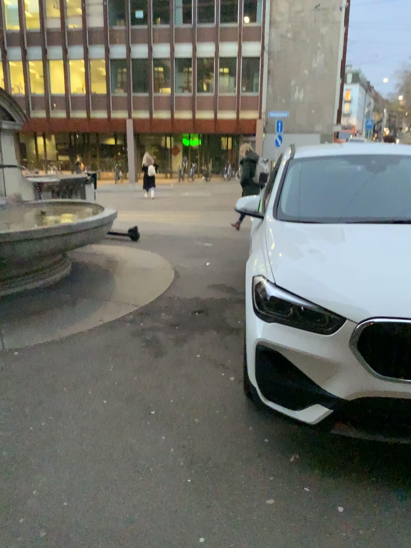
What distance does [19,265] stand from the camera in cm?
438

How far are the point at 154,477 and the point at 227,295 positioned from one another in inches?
109

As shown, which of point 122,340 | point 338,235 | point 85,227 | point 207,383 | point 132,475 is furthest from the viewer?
point 85,227

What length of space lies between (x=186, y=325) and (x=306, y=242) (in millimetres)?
1676

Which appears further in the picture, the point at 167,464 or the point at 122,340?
the point at 122,340

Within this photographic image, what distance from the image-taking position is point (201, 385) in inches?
117

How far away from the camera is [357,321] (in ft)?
6.57

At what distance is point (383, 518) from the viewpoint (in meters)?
1.89

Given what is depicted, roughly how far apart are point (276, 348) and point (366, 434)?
0.54 metres

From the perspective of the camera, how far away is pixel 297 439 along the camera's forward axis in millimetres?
2393

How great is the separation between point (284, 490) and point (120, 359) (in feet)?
5.41

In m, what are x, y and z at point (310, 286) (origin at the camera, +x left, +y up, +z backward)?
(-0.50, -0.09, -2.17)

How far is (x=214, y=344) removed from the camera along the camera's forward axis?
141 inches

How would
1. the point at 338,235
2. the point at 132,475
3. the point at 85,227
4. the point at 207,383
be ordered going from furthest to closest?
the point at 85,227
the point at 207,383
the point at 338,235
the point at 132,475

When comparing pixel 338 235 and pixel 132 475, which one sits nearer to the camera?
pixel 132 475

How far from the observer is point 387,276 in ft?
7.05

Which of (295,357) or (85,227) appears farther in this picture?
(85,227)

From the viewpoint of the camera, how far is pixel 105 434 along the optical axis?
7.98ft

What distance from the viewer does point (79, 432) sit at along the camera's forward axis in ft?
8.02

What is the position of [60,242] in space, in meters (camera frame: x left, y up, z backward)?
(1.44, 0.26, -4.54)

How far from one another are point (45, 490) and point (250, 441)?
40.0 inches

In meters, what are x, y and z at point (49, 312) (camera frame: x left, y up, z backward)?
(1.44, -0.41, -4.22)

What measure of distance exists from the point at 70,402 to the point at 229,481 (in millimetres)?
1133
